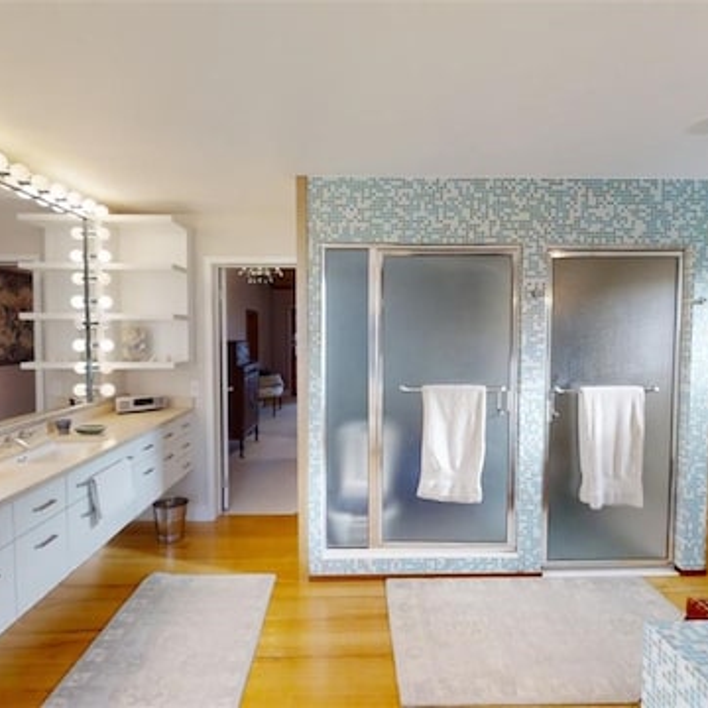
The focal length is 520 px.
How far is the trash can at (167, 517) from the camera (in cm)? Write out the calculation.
Opposite edges: (170, 496), (170, 543)
Physical span ≈ 32.3 cm
Span in the image = 543 − 496 = 47 px
Depth = focal length × physical span / span in the image = 520 × 32.3 / 47 = 357.4 cm
